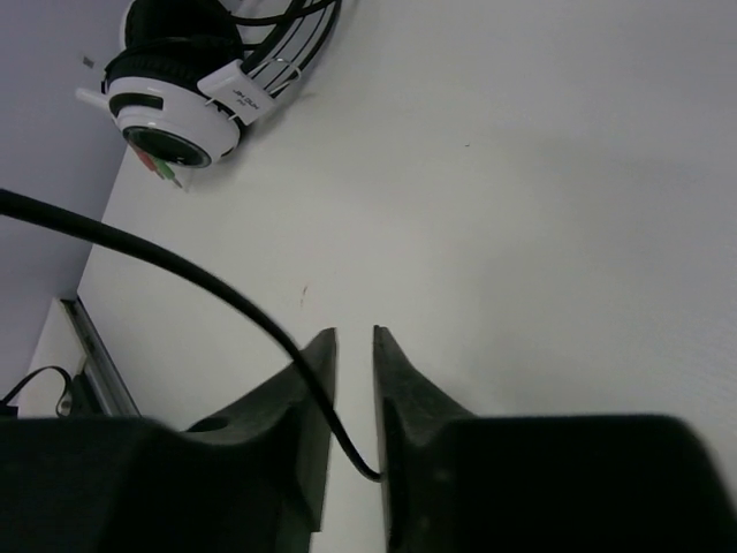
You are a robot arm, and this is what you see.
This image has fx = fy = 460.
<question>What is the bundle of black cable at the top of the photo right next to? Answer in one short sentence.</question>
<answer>The bundle of black cable is next to the headphones.</answer>
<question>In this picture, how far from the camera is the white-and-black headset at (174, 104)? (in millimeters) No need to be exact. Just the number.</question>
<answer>315</answer>
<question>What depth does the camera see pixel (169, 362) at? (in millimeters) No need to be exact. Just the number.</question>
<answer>391</answer>
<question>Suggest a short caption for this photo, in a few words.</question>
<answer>Headphones on a white table near a gripper</answer>
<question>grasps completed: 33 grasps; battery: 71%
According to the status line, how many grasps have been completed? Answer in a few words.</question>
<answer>33 grasps</answer>
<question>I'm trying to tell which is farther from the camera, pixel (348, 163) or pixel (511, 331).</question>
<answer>pixel (348, 163)</answer>
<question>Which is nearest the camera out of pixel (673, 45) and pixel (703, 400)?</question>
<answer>pixel (703, 400)</answer>
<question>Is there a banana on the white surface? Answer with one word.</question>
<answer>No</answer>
